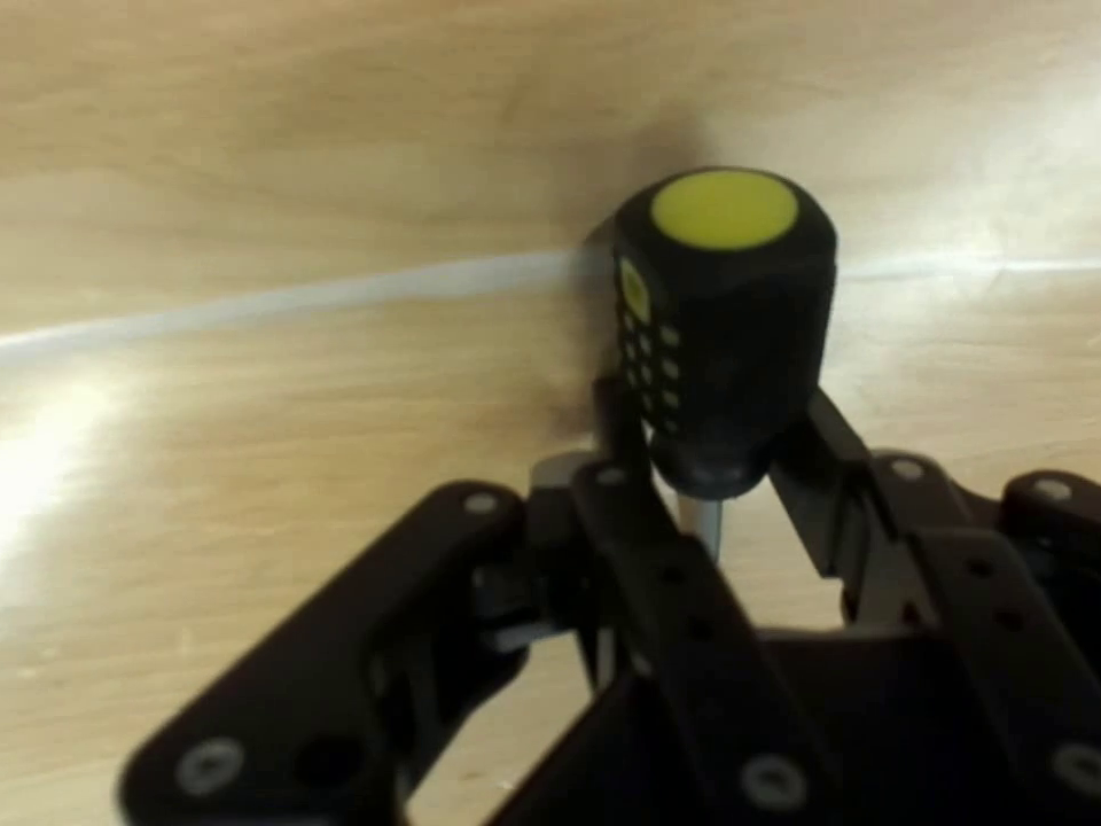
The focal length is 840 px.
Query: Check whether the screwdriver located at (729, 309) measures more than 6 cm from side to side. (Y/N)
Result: N.
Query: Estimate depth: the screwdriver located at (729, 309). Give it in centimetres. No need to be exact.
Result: Around 12 cm.
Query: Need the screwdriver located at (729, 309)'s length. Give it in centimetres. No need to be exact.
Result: Around 6 cm.
